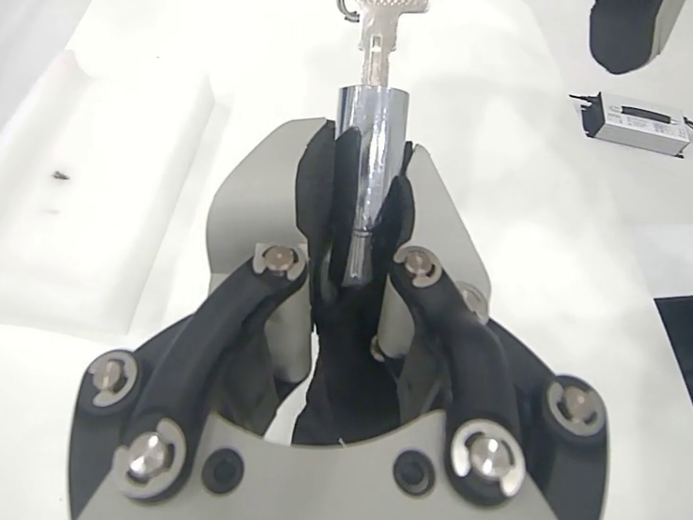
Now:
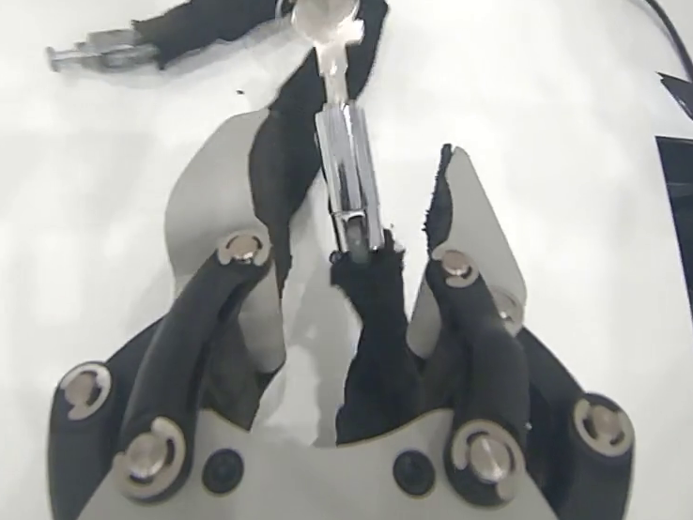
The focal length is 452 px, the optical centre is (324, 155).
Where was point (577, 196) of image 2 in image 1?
[604, 385]
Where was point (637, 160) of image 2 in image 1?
[651, 351]
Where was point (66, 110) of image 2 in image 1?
hidden
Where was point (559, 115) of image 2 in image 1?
[581, 323]
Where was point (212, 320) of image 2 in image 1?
on the gripper
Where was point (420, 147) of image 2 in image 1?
hidden
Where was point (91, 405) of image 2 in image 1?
on the gripper
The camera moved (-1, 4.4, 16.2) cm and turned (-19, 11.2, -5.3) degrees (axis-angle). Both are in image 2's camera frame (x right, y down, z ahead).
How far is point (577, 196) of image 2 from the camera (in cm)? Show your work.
Match in image 1: (604, 385)
Lens distortion: too large to triangulate
Depth ≈ 24.2 cm
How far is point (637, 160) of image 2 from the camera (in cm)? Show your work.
Match in image 1: (651, 351)
Lens distortion: too large to triangulate
Depth ≈ 26.1 cm
